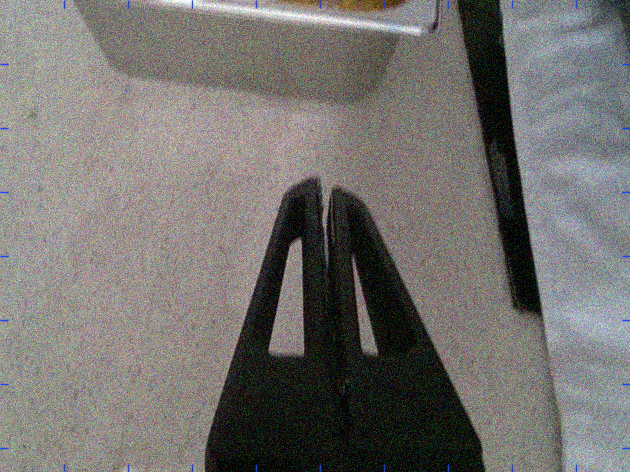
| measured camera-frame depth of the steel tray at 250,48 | 31.8 cm |
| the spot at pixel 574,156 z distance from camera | 33.9 cm |
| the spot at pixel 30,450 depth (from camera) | 23.6 cm |
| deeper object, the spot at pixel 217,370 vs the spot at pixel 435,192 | The spot at pixel 435,192 |
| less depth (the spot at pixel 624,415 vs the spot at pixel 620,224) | The spot at pixel 624,415 |
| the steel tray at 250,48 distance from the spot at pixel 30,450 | 25.3 cm |
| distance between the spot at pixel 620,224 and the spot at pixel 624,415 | 11.2 cm |
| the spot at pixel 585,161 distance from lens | 33.7 cm |
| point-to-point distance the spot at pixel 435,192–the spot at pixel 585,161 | 9.8 cm |
